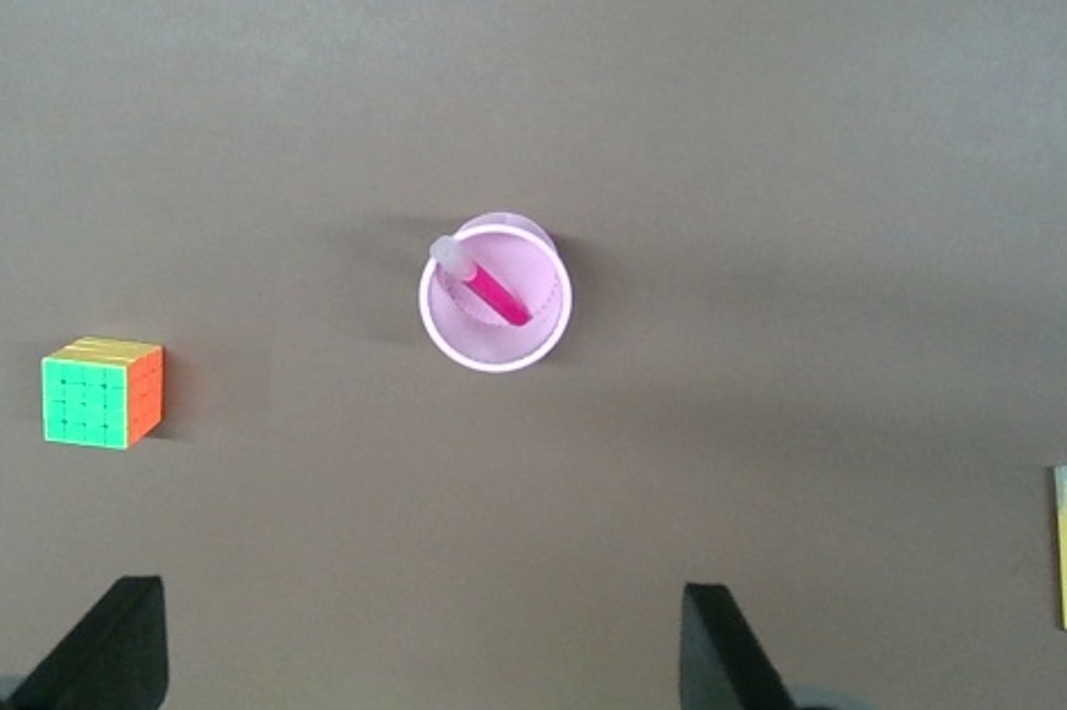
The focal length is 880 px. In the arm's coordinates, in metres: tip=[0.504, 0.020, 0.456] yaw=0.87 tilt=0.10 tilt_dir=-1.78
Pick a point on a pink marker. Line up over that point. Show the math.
Pink marker: at (450, 252)
Going straight down, the gripper lands at: (522, 308)
Gap right in the picture ≈ -0.037 m
Gap up in the picture ≈ 0.046 m
Picture right, in the arm's axes = (cos(yaw), sin(yaw)) = (cos(0.87), sin(0.87)) = (0.645, 0.764)
Picture up, in the arm's axes = (-sin(yaw), cos(yaw)) = (-0.764, 0.645)
Move = gap right * picture right + gap up * picture up = -0.037 * (0.645, 0.764) + 0.046 * (-0.764, 0.645) = (-0.059, 0.001) m
Target = tip + move = (0.504, 0.020) + (-0.059, 0.001) = (0.445, 0.021) m
Length of the move = sqrt((-0.059)^2 + 0.001^2) = 0.059 m
Lined up before moving (within 0.02 m)? 0.059 >= 0.02, so no
